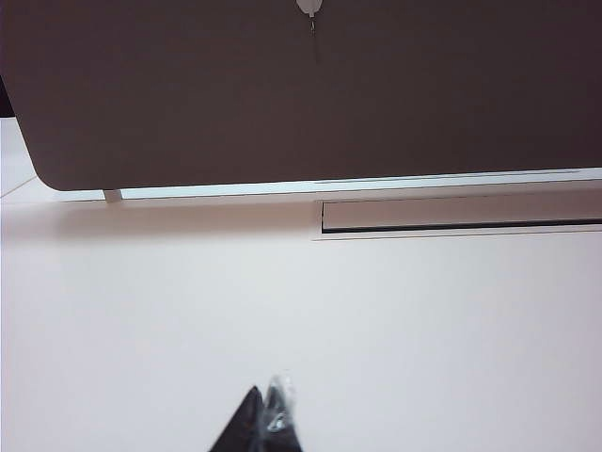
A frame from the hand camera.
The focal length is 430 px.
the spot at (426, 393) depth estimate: 29.7 cm
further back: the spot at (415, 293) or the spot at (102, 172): The spot at (102, 172)
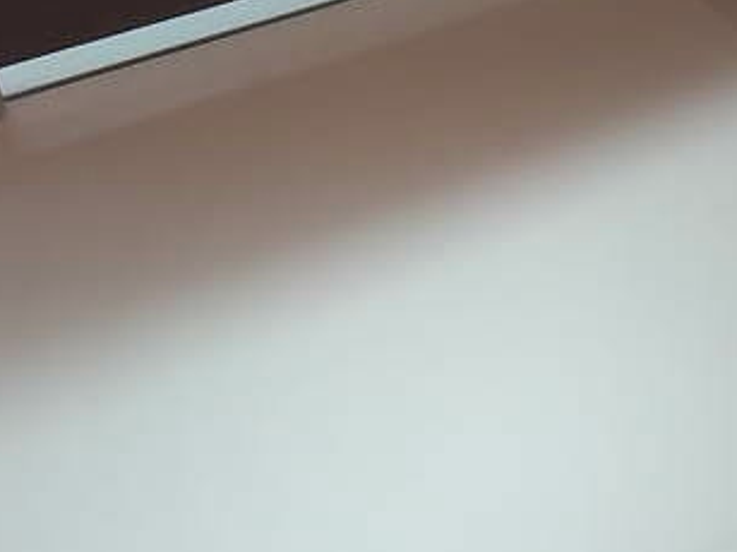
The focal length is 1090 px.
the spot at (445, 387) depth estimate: 35.0 cm
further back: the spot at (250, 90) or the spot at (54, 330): The spot at (250, 90)
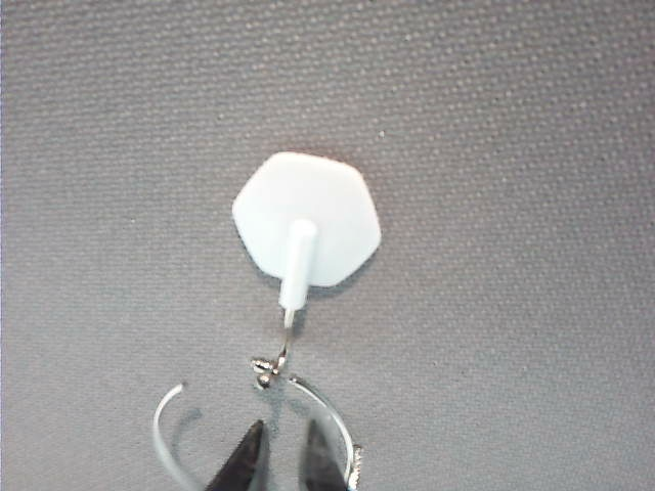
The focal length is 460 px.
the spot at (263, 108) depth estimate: 9.5 cm
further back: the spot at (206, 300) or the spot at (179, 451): The spot at (179, 451)
